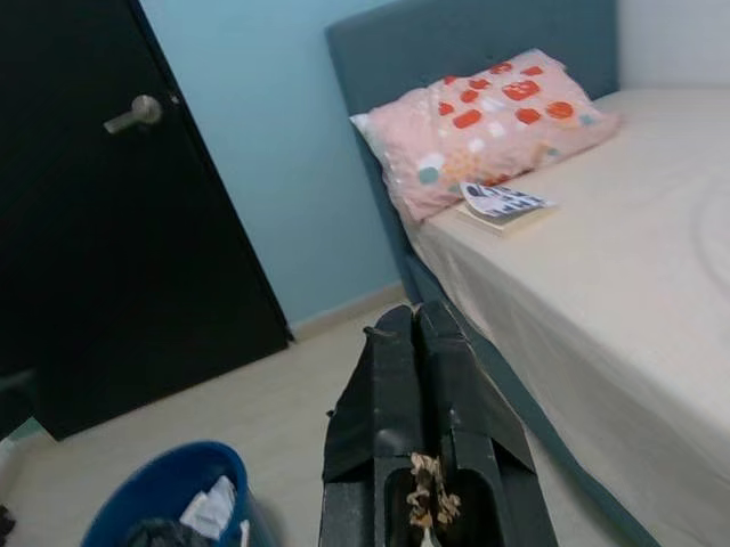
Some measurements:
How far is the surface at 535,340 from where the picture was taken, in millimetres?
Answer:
About 721mm.
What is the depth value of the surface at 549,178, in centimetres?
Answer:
About 103.3cm.
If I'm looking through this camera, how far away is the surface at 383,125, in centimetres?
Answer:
About 117.1cm.
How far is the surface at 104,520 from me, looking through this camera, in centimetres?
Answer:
About 80.4cm.
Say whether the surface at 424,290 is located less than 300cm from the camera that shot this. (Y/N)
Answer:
Y.
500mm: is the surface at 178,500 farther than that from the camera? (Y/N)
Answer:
Y.
